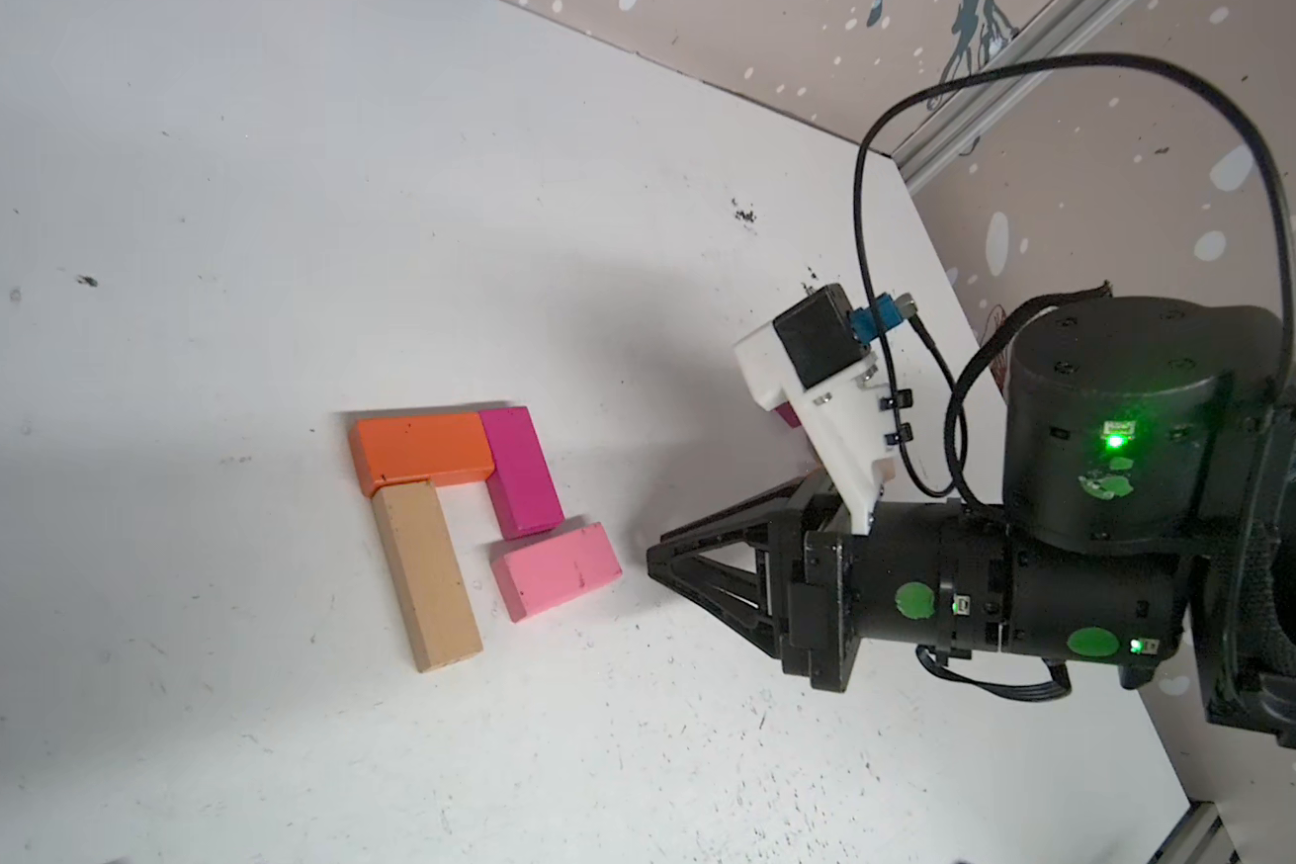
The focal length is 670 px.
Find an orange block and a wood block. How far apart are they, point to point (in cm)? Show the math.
Orange block: pixel (435, 450), depth ≈ 30.5 cm
Wood block: pixel (442, 627), depth ≈ 27.7 cm
Gap in the image plane ≈ 7.2 cm
Depth gap = 30.5 − 27.7 = 2.8 cm
Straight-line distance = √(gap in the image plane² + depth gap²) = √(7.2² + 2.8²) = 7.7 cm
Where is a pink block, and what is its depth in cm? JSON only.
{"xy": [547, 573], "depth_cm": 31.3}
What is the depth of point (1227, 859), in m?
0.613
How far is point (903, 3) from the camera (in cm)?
64.0
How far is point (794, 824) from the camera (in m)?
0.359
